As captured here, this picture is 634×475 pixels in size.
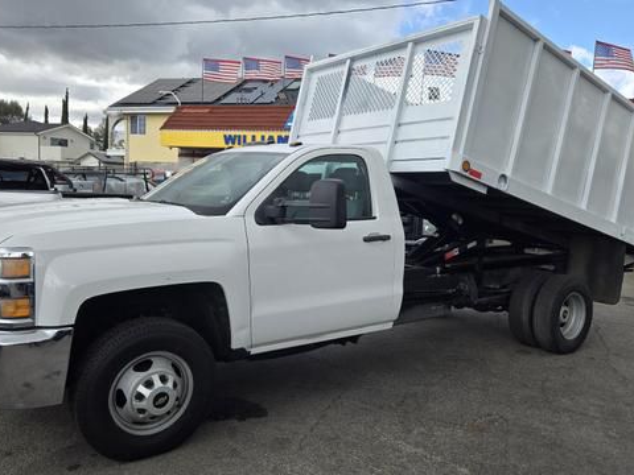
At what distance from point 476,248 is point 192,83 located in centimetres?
3722

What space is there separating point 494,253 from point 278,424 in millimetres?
3495

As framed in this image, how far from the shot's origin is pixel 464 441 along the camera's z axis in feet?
14.2

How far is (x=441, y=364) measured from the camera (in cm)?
619

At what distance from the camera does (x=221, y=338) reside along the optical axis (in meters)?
4.29

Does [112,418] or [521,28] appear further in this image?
[521,28]

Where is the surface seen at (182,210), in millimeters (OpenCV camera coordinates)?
(-885, -179, 4267)

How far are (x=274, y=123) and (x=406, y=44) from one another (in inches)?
710

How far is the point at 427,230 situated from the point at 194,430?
21.2 feet

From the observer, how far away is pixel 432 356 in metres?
6.46

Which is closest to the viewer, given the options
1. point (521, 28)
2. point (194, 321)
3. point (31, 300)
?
point (31, 300)

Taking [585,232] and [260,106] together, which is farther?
[260,106]

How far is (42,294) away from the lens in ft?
11.5

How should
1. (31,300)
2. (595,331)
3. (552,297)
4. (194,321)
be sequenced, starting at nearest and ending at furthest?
(31,300)
(194,321)
(552,297)
(595,331)

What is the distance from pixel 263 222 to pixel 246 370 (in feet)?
6.70

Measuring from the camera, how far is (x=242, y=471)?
3816mm

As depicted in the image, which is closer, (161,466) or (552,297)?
(161,466)

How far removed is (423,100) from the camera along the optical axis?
556 cm

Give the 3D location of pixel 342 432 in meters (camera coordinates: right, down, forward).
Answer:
(0.18, 1.36, 4.45)

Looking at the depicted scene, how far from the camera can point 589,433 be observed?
4.52 meters

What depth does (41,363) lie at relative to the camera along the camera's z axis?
11.5 feet

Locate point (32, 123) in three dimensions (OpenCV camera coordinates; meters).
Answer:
(-28.92, -11.63, 66.19)

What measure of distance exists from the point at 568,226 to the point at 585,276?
89 centimetres
